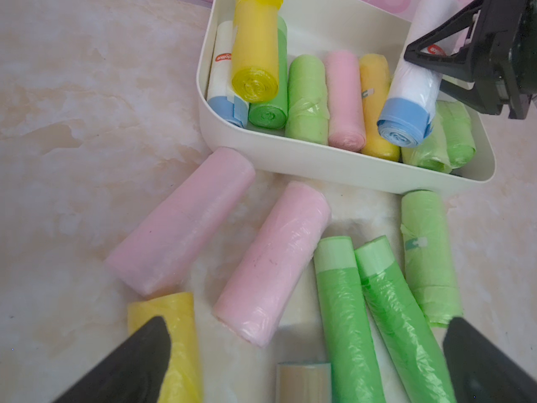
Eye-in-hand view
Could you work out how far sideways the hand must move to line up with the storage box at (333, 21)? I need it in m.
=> Estimate: 0.041 m to the right.
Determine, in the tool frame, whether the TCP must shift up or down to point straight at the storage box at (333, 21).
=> In the end effector's frame, pointing straight at the storage box at (333, 21) requires the gripper to move up.
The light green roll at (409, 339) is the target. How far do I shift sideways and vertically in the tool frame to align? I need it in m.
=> The gripper should go 0.094 m to the right and 0.155 m down.
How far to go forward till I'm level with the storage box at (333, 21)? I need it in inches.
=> Close to 16.1 in.
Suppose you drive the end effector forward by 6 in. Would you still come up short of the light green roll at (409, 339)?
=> Nope.
